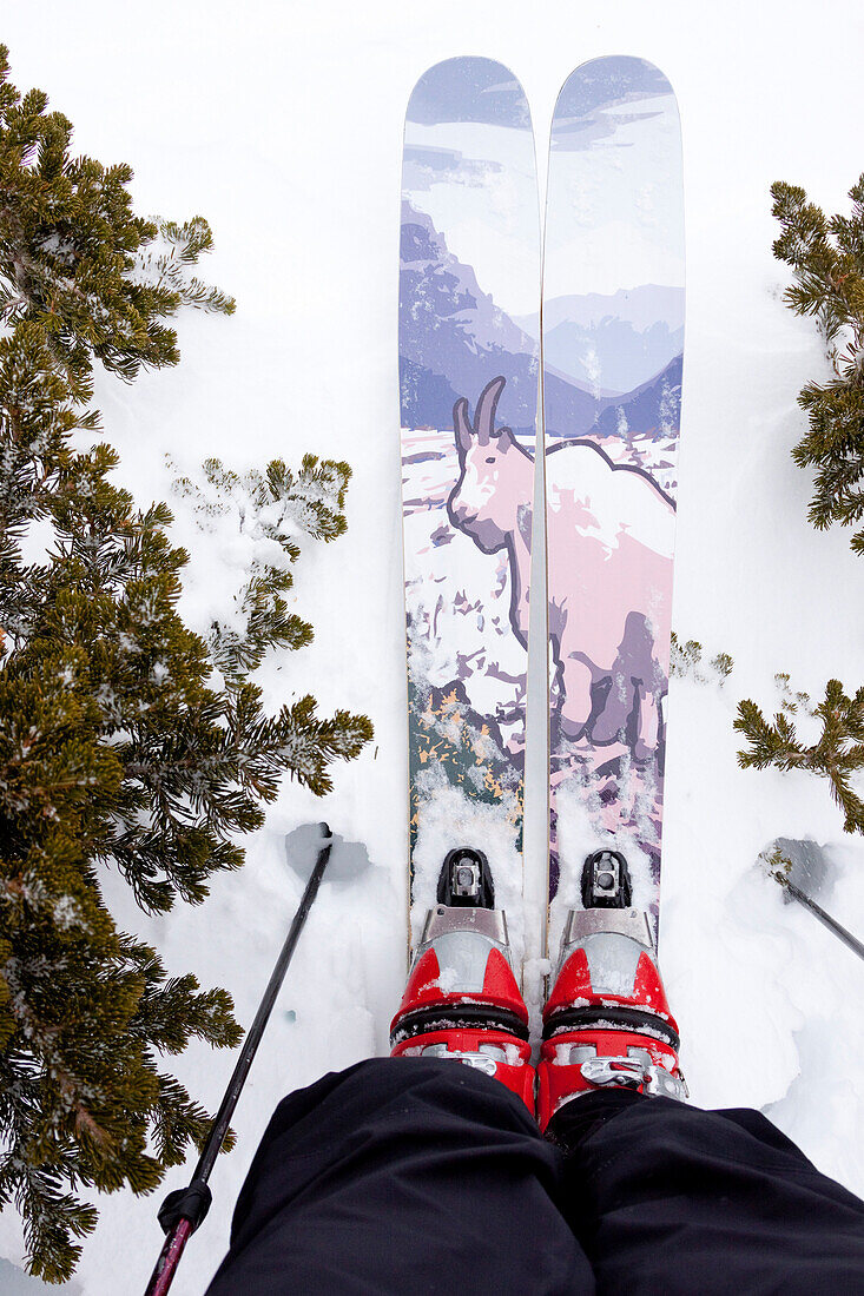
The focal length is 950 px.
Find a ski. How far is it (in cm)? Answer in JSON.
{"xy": [469, 467], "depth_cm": 96.7}
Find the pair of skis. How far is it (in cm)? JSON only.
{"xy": [581, 445], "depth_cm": 97.4}
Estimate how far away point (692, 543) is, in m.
0.99
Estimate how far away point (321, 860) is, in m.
0.86
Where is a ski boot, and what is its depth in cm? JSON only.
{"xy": [607, 1000], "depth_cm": 78.0}
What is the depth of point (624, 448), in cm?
97.2
